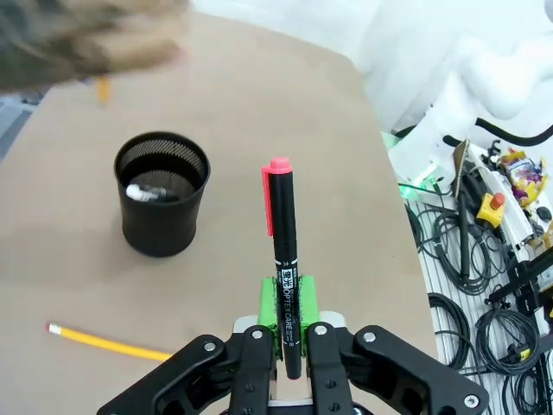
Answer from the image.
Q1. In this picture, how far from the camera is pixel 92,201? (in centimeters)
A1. 30.8 cm

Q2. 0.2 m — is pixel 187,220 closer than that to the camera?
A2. no

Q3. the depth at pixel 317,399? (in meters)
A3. 0.074 m

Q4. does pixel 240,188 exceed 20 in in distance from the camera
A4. no

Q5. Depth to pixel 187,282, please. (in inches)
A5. 11.8 in

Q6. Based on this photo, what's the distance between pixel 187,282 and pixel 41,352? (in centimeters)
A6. 16.6 cm

